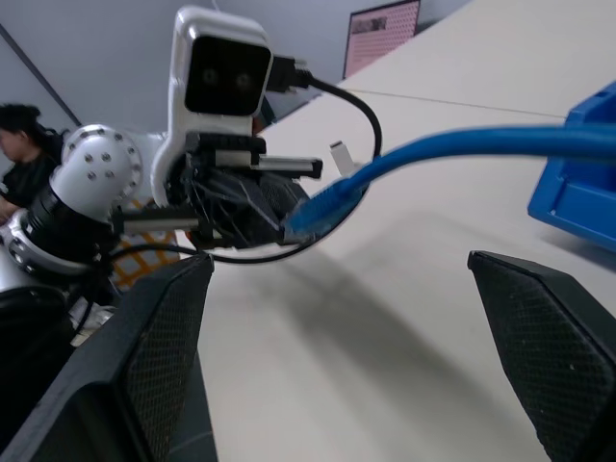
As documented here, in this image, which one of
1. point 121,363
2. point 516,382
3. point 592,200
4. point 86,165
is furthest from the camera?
point 86,165

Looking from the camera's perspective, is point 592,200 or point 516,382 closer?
point 516,382

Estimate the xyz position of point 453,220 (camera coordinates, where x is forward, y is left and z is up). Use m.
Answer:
(0.293, -0.116, 0.011)

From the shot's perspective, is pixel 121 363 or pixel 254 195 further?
pixel 254 195

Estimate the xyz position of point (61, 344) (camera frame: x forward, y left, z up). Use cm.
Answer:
(30.0, 19.6, -8.7)

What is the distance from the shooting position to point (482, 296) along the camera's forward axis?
99 millimetres

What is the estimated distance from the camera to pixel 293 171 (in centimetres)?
20.6

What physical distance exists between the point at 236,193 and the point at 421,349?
0.145m

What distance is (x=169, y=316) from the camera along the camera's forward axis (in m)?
0.071

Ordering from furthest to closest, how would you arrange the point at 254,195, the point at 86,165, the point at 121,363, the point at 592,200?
the point at 86,165 → the point at 592,200 → the point at 254,195 → the point at 121,363

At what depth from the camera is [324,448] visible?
19.9cm

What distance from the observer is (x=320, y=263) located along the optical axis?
0.321m

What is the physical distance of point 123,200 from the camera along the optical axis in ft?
0.896

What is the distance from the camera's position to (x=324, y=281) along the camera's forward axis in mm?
302

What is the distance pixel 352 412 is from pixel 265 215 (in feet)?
0.449

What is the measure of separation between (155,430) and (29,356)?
288mm

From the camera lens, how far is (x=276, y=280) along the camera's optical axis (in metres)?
0.327

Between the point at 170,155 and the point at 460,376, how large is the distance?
0.634 feet

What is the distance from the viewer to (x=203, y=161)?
0.182 metres

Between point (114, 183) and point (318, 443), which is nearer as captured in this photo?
point (318, 443)

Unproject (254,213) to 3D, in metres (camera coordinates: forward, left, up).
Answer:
(0.136, 0.018, 0.008)

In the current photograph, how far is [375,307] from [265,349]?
0.278 feet

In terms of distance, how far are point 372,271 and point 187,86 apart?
7.18 inches
